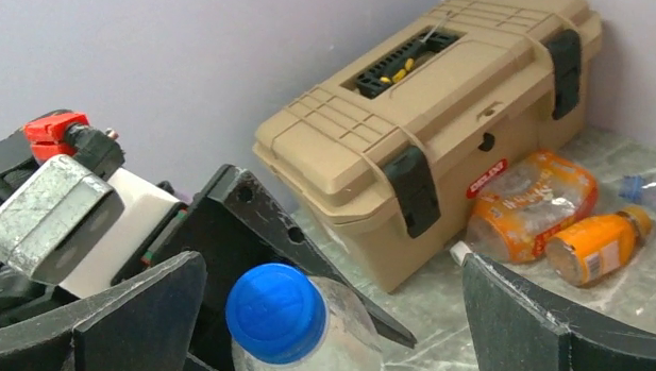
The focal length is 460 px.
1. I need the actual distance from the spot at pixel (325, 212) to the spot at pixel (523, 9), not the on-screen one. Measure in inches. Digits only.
15.0
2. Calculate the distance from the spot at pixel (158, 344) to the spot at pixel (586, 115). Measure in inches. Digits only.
29.8
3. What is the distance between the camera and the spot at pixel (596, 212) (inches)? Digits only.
23.2
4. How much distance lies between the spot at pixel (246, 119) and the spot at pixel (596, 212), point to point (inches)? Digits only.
20.5
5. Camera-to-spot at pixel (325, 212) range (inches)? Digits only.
19.5
